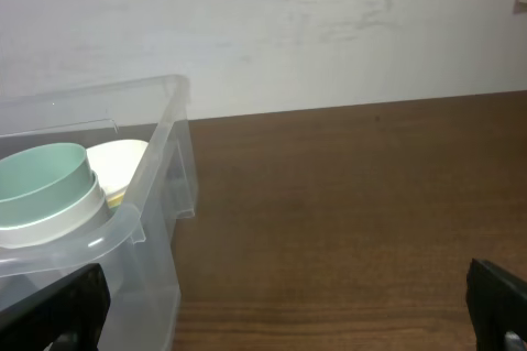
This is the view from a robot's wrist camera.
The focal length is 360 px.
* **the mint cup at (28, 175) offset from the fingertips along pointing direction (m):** 0.170
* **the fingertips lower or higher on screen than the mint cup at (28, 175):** lower
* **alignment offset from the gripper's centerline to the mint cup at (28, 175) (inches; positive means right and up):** (-7.7, -2.4)
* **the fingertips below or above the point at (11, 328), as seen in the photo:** above
